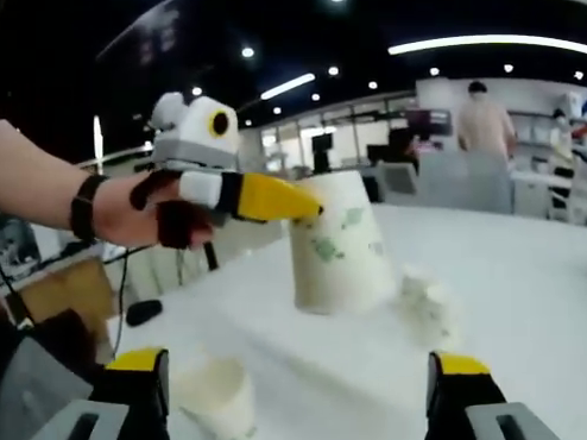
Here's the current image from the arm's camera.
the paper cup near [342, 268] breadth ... 6 cm
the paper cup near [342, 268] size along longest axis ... 8 cm
